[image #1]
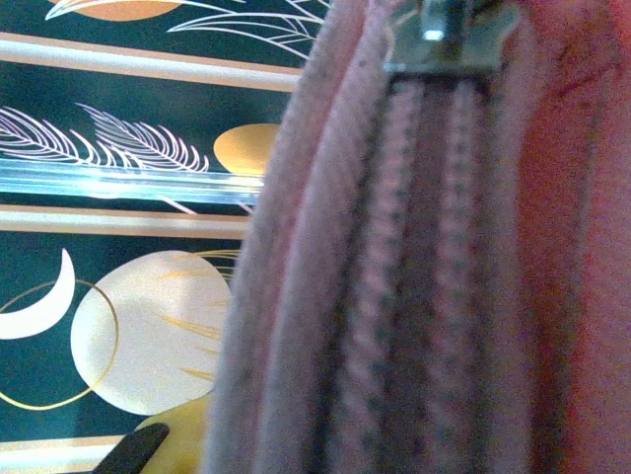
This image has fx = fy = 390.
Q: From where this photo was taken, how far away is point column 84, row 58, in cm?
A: 44.6 centimetres.
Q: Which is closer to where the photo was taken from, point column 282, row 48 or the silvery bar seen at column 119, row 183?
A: Point column 282, row 48.
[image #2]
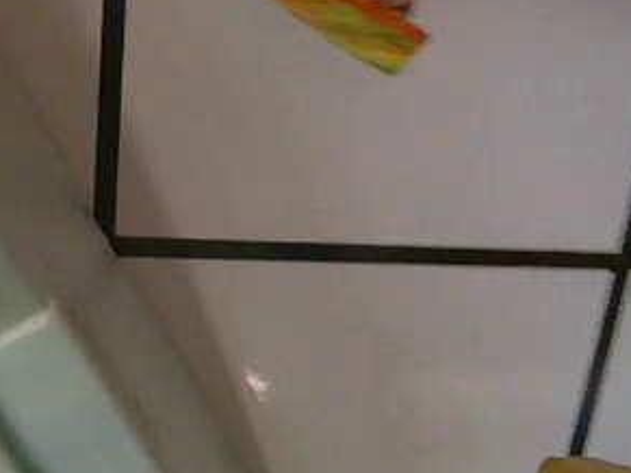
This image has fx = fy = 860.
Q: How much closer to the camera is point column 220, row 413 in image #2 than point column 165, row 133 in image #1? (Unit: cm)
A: 41.4 centimetres.
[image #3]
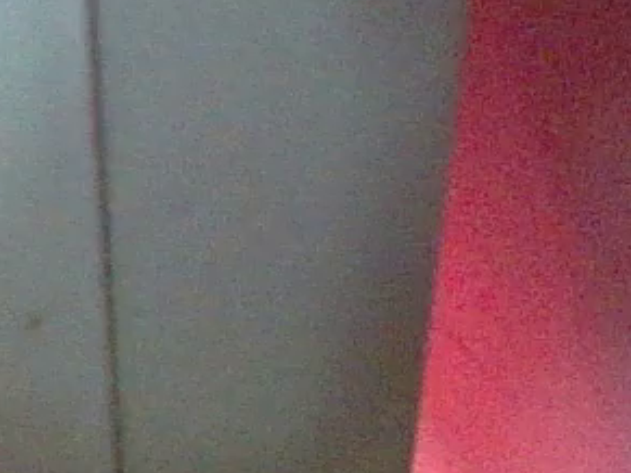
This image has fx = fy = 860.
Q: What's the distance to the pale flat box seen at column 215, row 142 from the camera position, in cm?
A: 4.5 centimetres.
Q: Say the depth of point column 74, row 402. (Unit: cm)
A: 5.0 centimetres.
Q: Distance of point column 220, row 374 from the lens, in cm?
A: 5.1 centimetres.
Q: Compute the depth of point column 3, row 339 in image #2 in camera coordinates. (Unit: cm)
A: 8.7 centimetres.
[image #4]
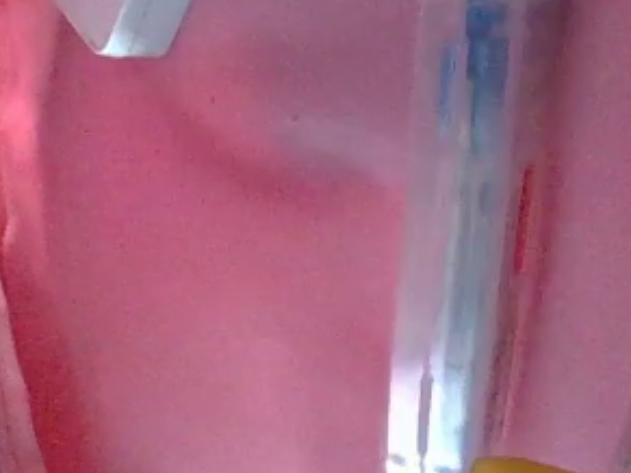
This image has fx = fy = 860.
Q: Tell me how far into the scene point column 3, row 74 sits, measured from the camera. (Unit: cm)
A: 26.7 centimetres.
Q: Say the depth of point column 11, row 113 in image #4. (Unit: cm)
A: 26.9 centimetres.
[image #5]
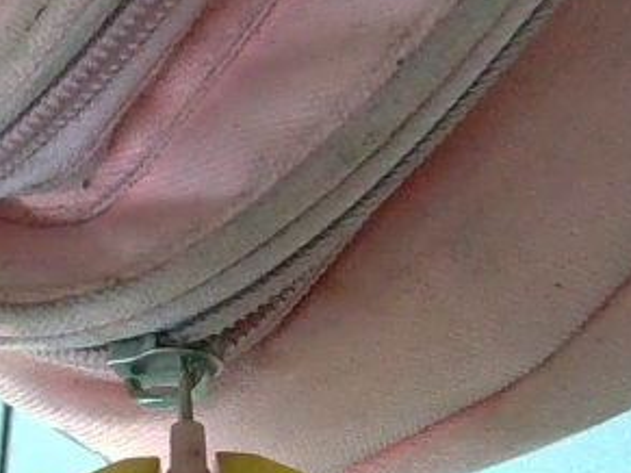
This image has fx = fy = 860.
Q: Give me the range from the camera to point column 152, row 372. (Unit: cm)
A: 11.4 centimetres.
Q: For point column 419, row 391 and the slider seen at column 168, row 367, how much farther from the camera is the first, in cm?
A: 2.1 centimetres.
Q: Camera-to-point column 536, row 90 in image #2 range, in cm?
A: 15.9 centimetres.
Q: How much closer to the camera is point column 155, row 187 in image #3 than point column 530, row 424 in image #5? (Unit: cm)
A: 9.0 centimetres.
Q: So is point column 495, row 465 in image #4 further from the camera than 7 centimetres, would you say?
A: Yep.
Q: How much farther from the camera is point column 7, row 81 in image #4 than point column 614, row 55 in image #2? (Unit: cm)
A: 10.7 centimetres.
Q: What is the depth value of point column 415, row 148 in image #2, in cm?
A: 15.7 centimetres.
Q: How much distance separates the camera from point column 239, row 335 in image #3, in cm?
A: 5.0 centimetres.
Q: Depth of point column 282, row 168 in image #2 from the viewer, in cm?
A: 15.2 centimetres.
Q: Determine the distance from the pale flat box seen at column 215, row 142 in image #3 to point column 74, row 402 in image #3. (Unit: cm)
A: 1.8 centimetres.
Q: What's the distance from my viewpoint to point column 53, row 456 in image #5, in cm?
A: 26.9 centimetres.
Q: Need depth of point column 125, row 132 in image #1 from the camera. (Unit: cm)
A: 57.6 centimetres.
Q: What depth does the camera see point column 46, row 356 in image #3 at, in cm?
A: 4.9 centimetres.
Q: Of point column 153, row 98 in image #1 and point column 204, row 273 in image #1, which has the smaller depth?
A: Point column 153, row 98 in image #1.
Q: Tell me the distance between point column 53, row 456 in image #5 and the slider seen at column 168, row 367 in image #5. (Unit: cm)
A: 17.7 centimetres.
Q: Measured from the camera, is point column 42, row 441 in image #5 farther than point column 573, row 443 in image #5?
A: Yep.
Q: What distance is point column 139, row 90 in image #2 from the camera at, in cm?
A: 14.1 centimetres.
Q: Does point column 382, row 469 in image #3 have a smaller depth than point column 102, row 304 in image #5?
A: Yep.
